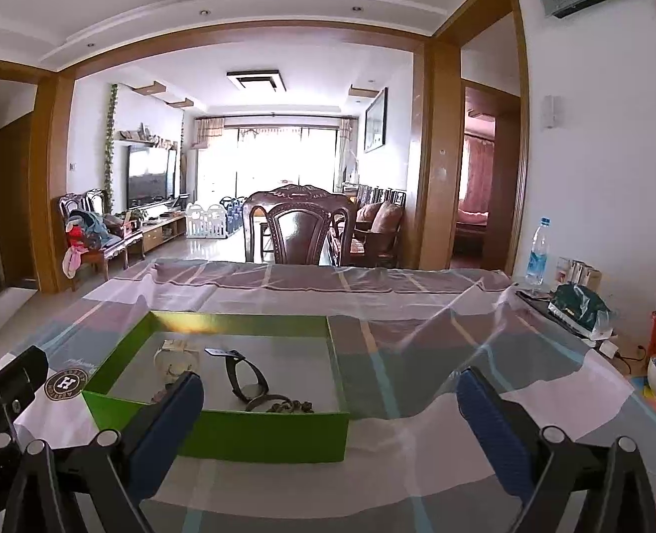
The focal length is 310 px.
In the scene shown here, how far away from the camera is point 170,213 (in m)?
4.601

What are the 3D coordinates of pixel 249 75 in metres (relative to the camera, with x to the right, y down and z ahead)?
(-1.085, -2.655, 3.554)

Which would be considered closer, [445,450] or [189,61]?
[445,450]

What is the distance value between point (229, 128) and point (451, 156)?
4305mm

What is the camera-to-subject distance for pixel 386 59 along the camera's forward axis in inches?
113.82

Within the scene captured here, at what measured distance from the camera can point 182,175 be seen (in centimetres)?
519.5

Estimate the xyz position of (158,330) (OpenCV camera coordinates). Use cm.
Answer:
(-26.4, 9.6, 41.9)

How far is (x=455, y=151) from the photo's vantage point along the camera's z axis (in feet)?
7.188

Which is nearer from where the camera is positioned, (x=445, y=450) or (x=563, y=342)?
(x=445, y=450)

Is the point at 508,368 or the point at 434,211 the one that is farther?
the point at 434,211

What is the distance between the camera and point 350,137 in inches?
201.64

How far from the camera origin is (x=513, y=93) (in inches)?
83.26

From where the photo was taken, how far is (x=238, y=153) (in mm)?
5158

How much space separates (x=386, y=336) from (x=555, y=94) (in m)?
1.159

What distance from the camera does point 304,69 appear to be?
3498 millimetres

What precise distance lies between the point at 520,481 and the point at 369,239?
9.248 ft

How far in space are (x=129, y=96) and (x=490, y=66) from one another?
447.4cm
